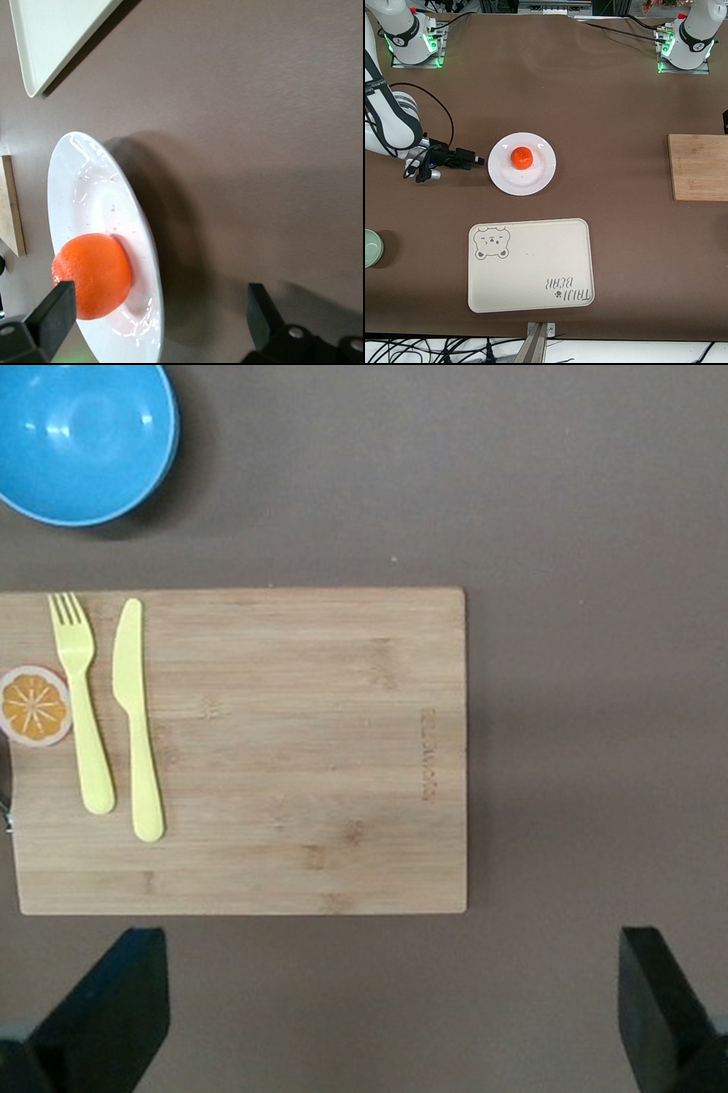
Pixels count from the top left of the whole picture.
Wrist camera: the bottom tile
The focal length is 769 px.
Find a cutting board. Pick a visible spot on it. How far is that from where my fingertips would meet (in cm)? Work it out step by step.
Where the fingertips would meet: pixel (395, 944), depth ≈ 16.4 cm
Cutting board: pixel (242, 749), depth ≈ 54.1 cm
Ahead = object depth - fingertip depth = 54.1 - 16.4 = 37.7 cm
Right of the fingertips ≈ -13.2 cm
Down from the fingertips ≈ 0.5 cm
Total distance = √(ahead² + right² + down²) = √(37.7² + (-13.2)² + 0.5²) = 39.9 cm
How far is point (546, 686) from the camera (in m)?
0.547
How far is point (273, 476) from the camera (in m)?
0.526
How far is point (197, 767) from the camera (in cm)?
54.3
